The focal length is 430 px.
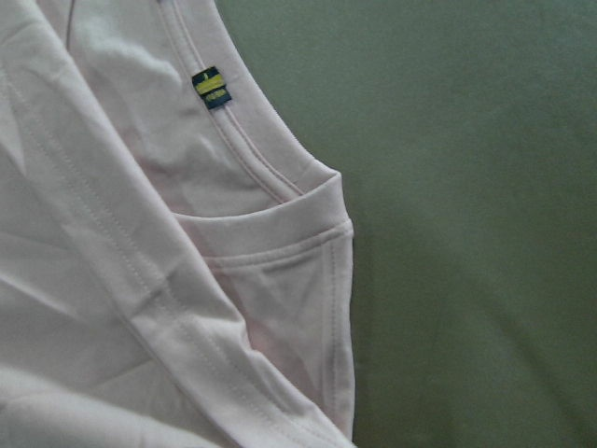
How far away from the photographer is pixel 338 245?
0.558 feet

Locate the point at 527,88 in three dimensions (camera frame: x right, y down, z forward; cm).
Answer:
(9.2, -5.4, 17.4)

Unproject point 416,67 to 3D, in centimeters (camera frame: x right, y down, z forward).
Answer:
(4.8, -6.4, 17.8)

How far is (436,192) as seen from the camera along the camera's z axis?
172 millimetres

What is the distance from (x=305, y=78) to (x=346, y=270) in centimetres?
8.1

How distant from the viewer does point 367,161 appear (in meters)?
0.17

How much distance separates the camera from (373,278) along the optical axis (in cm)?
17.1

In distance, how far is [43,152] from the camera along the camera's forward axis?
0.18m

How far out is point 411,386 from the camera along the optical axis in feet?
0.54

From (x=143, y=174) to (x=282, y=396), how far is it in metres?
0.10

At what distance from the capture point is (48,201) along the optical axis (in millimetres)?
178

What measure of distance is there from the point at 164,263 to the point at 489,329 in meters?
0.13

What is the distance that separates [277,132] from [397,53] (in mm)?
60

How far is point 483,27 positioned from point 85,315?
0.662 ft

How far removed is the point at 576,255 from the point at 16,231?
0.23 meters

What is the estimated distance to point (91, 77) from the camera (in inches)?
7.29

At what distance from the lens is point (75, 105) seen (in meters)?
0.18

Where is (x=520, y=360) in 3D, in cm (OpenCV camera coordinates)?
(8.4, 5.2, 16.4)
